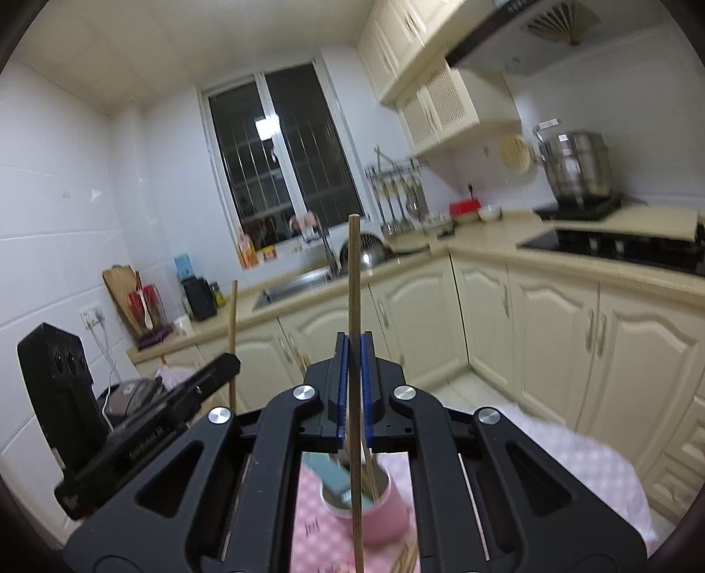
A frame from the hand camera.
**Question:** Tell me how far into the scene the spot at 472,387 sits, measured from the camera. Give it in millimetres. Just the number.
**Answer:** 1329

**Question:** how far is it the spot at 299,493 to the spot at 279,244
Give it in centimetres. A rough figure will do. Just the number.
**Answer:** 158

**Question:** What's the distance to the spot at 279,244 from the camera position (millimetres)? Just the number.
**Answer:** 1743

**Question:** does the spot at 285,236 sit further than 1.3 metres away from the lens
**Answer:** Yes.

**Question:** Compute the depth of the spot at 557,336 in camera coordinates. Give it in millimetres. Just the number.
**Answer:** 706

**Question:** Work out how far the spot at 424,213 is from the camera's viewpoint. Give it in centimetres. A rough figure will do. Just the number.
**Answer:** 182

